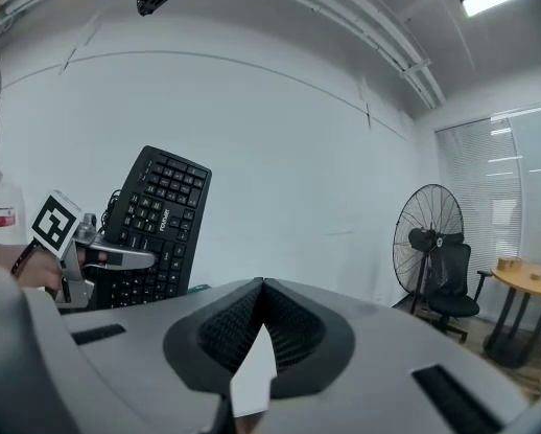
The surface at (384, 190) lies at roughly 1.4 m from the camera.
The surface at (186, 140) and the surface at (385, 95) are 2.4 m apart.
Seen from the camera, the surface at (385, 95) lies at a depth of 1.5 m.
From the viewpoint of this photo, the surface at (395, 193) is 1.5 m away.
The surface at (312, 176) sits 1.0 m from the camera.
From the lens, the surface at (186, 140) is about 0.7 m away.
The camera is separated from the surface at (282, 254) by 0.9 m.
